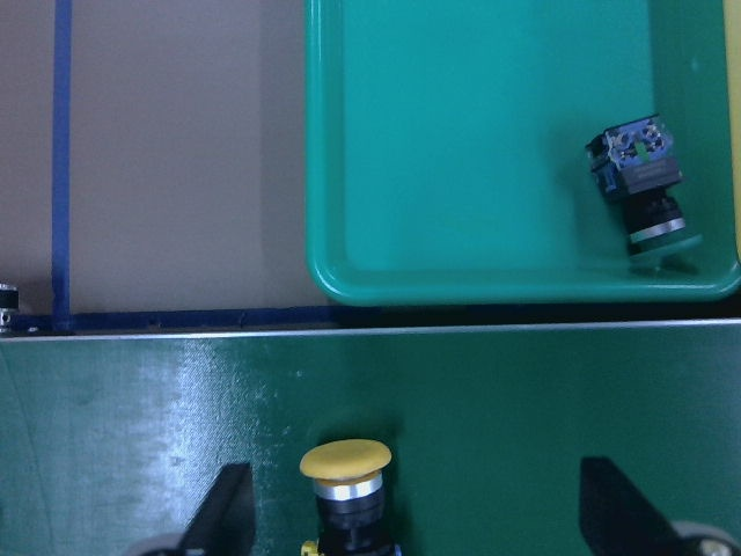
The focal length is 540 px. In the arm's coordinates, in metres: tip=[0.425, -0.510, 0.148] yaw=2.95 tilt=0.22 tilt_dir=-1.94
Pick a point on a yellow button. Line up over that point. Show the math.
Yellow button: pixel (343, 460)
Where the gripper would land: (392, 424)
Gap right in the image: about -0.022 m
Gap up in the image: about -0.011 m
Image right, in the arm's axes = (cos(yaw), sin(yaw)) = (cos(2.95), sin(2.95)) = (-0.982, 0.190)
Image up, in the arm's axes = (-sin(yaw), cos(yaw)) = (-0.190, -0.982)
Move = gap right * image right + gap up * image up = -0.022 * (-0.982, 0.190) + (-0.011) * (-0.190, -0.982) = (0.024, 0.007) m
Target = tip + move = (0.425, -0.510) + (0.024, 0.007) = (0.449, -0.503) m
Length of the move = sqrt(0.024^2 + 0.007^2) = 0.025 m
Lined up before moving (within 0.02 m)? 0.025 >= 0.02, so no
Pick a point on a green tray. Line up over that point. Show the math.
Green tray: pixel (454, 112)
Where the gripper would land: (392, 424)
Gap right in the image: about 0.045 m
Gap up in the image: about 0.172 m
Image right, in the arm's axes = (cos(yaw), sin(yaw)) = (cos(2.95), sin(2.95)) = (-0.982, 0.190)
Image up, in the arm's axes = (-sin(yaw), cos(yaw)) = (-0.190, -0.982)
Move = gap right * image right + gap up * image up = 0.045 * (-0.982, 0.190) + 0.172 * (-0.190, -0.982) = (-0.077, -0.160) m
Target = tip + move = (0.425, -0.510) + (-0.077, -0.160) = (0.348, -0.670) m
Length of the move = sqrt((-0.077)^2 + (-0.160)^2) = 0.178 m
Lined up before moving (within 0.02 m)? 0.178 >= 0.02, so no
